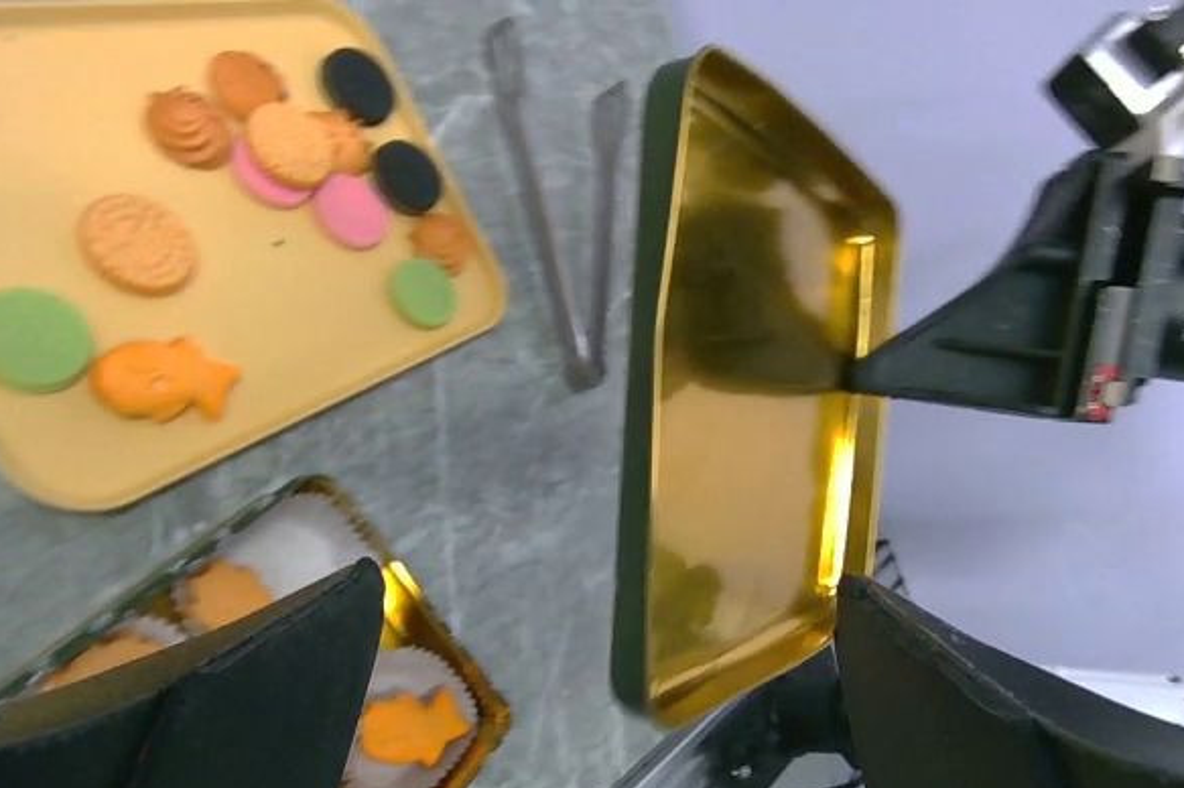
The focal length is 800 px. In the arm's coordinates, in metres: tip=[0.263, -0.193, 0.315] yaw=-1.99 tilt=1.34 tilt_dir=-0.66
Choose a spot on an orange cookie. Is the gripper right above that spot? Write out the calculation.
Orange cookie: at (244, 82)
Where the gripper would land: (139, 693)
Gap right in the image ≈ -0.020 m, after correcting for the viewing angle (in raw pixels, the point is right of the landing spot)
Gap up in the image ≈ 0.325 m
Image right, in the arm's axes = (cos(yaw), sin(yaw)) = (cos(-1.99), sin(-1.99)) = (-0.407, -0.913)
Image up, in the arm's axes = (-sin(yaw), cos(yaw)) = (0.913, -0.407)
Move = gap right · image right + gap up · image up = -0.020 · (-0.407, -0.913) + 0.325 · (0.913, -0.407) = (0.305, -0.114) m
Goal = tip + move = (0.263, -0.193) + (0.305, -0.114) = (0.568, -0.307) m
Length of the move = √(0.305² + (-0.114)²) = 0.326 m
Lined up (within 0.02 m)? 0.326 ≥ 0.02, so no
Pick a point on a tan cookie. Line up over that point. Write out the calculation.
Tan cookie: at (137, 242)
Where the gripper would land: (139, 693)
Gap right in the image ≈ -0.048 m
Gap up in the image ≈ 0.204 m
Image right, in the arm's axes = (cos(yaw), sin(yaw)) = (cos(-1.99), sin(-1.99)) = (-0.407, -0.913)
Image up, in the arm's axes = (-sin(yaw), cos(yaw)) = (0.913, -0.407)
Move = gap right · image right + gap up · image up = -0.048 · (-0.407, -0.913) + 0.204 · (0.913, -0.407) = (0.206, -0.039) m
Goal = tip + move = (0.263, -0.193) + (0.206, -0.039) = (0.469, -0.232) m
Length of the move = √(0.206² + (-0.039)²) = 0.210 m
Lined up to begin with (within 0.02 m)? 0.210 ≥ 0.02, so no
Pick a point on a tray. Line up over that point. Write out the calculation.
Tray: at (285, 305)
Where the gripper would land: (139, 693)
Gap right in the image ≈ 0.027 m
Gap up in the image ≈ 0.209 m
Image right, in the arm's axes = (cos(yaw), sin(yaw)) = (cos(-1.99), sin(-1.99)) = (-0.407, -0.913)
Image up, in the arm's axes = (-sin(yaw), cos(yaw)) = (0.913, -0.407)
Move = gap right · image right + gap up · image up = 0.027 · (-0.407, -0.913) + 0.209 · (0.913, -0.407) = (0.180, -0.110) m
Goal = tip + move = (0.263, -0.193) + (0.180, -0.110) = (0.443, -0.303) m
Length of the move = √(0.180² + (-0.110)²) = 0.211 m
Lined up to begin with (within 0.02 m)? 0.211 ≥ 0.02, so no
